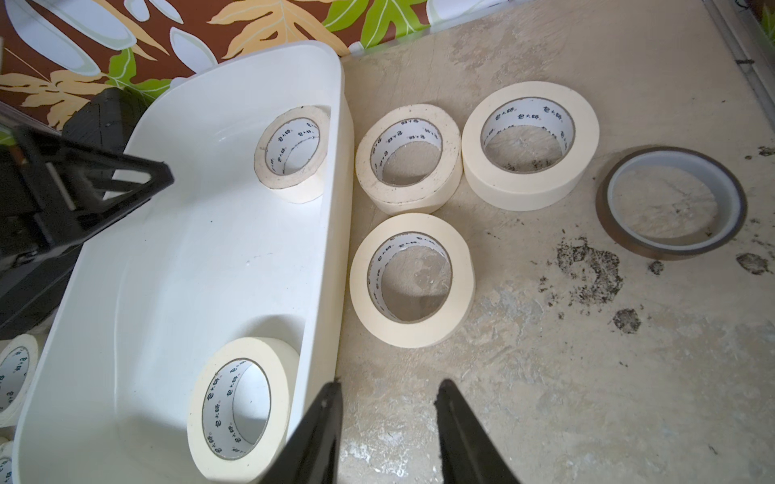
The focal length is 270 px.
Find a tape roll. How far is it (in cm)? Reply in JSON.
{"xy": [547, 106], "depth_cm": 26.8}
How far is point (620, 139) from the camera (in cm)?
26.4
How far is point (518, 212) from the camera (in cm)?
27.4
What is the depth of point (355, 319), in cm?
29.0
